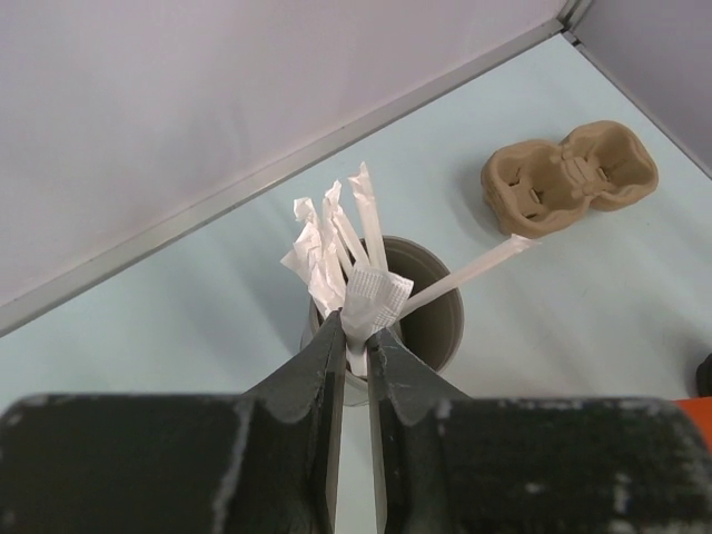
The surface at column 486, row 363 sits 0.449m from the camera.
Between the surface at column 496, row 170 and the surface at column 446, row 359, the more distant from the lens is the surface at column 496, row 170.
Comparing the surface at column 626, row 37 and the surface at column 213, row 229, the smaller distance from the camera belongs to the surface at column 213, row 229.
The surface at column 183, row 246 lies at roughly 0.438m from the camera.
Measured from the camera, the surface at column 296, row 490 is 0.058m away.
